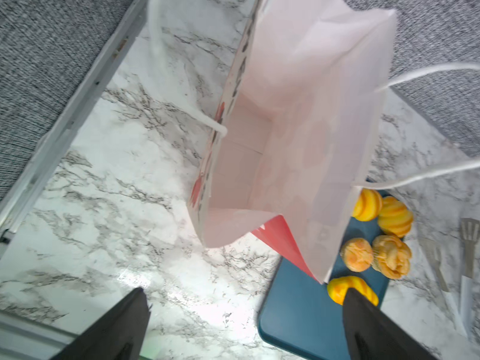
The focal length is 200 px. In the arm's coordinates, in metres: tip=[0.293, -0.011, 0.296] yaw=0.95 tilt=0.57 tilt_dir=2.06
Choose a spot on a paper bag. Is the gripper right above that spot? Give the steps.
Paper bag: at (249, 186)
Going straight down, the gripper lands at: (198, 219)
Offset right in the image: about 0.096 m
Offset up in the image: about 0.055 m
Image right, in the arm's axes = (cos(yaw), sin(yaw)) = (cos(0.95), sin(0.95)) = (0.582, 0.813)
Image up, in the arm's axes = (-sin(yaw), cos(yaw)) = (-0.813, 0.582)
Move = offset right * image right + offset up * image up = 0.096 * (0.582, 0.813) + 0.055 * (-0.813, 0.582) = (0.011, 0.110) m
Target = tip + move = (0.293, -0.011) + (0.011, 0.110) = (0.304, 0.099) m
Distance to move = sqrt(0.011^2 + 0.110^2) = 0.111 m
Lined up (within 0.02 m)? 0.111 >= 0.02, so no
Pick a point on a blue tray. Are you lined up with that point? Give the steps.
Blue tray: at (299, 316)
Going straight down, the gripper lands at: (198, 219)
Offset right in the image: about 0.202 m
Offset up in the image: about -0.191 m
Image right, in the arm's axes = (cos(yaw), sin(yaw)) = (cos(0.95), sin(0.95)) = (0.582, 0.813)
Image up, in the arm's axes = (-sin(yaw), cos(yaw)) = (-0.813, 0.582)
Move = offset right * image right + offset up * image up = 0.202 * (0.582, 0.813) + (-0.191) * (-0.813, 0.582) = (0.273, 0.053) m
Target = tip + move = (0.293, -0.011) + (0.273, 0.053) = (0.566, 0.042) m
Distance to move = sqrt(0.273^2 + 0.053^2) = 0.278 m
Lined up (within 0.02 m)? 0.278 >= 0.02, so no
